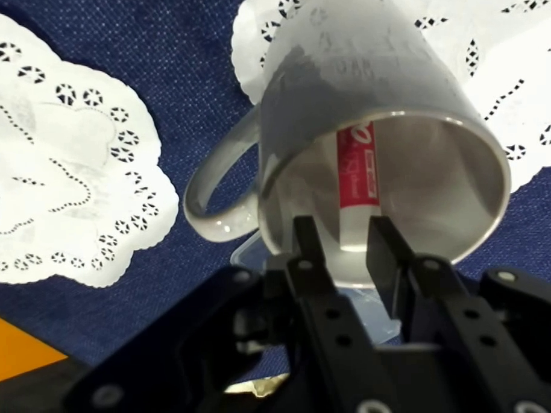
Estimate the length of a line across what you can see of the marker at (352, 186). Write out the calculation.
Physical size ≈ 1.5 cm
Edges: (338, 187), (378, 186)
Apparent size = √((378 − 338)² + (187 − 186)²) = 40 px
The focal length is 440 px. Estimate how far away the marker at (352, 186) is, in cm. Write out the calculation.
Distance from the camera = focal length × physical size ÷ apparent size = 440 × 1.5 ÷ 40 = 16.5 cm
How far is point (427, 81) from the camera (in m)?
0.14
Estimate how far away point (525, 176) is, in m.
0.28
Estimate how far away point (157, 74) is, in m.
0.25
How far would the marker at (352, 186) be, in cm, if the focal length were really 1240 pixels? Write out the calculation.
Distance from the camera = focal length × physical size ÷ apparent size = 1240 × 1.5 ÷ 40 = 46.5 cm
